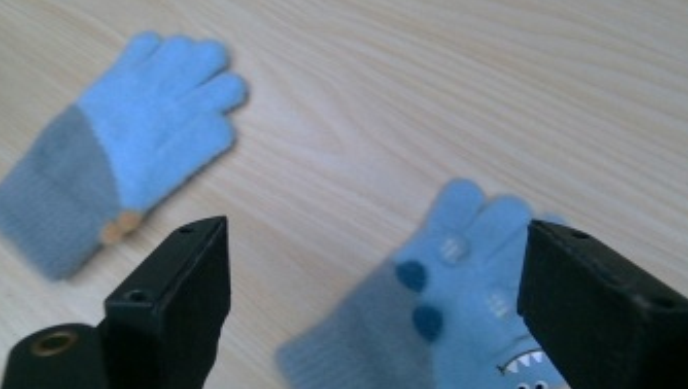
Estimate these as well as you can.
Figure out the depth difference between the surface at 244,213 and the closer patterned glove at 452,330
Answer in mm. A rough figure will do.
Approximately 36 millimetres.
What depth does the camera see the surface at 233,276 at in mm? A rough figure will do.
Approximately 196 millimetres.
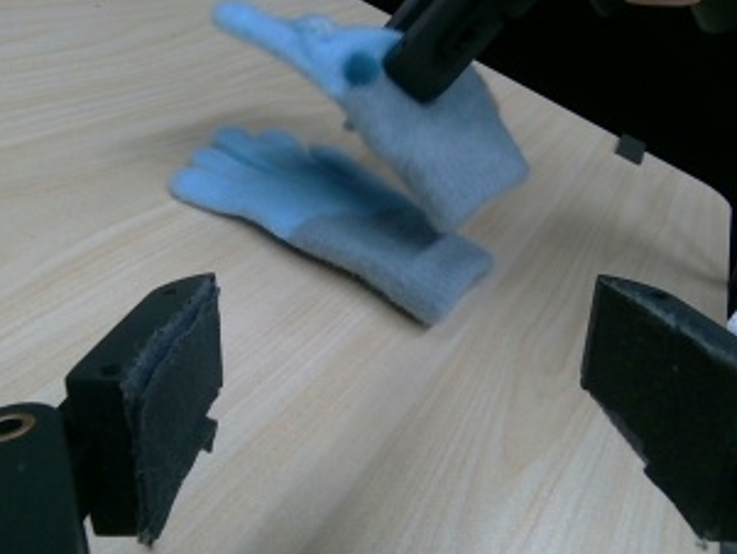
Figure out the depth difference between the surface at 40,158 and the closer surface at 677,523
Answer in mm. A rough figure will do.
Approximately 32 millimetres.
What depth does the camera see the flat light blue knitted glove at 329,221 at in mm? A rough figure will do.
Approximately 211 millimetres.
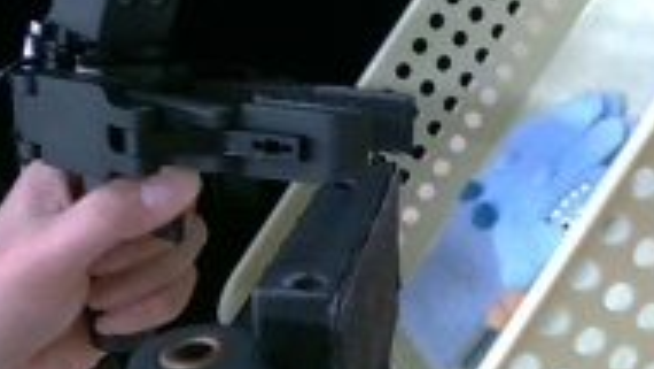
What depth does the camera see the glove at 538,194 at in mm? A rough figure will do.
Approximately 307 millimetres.
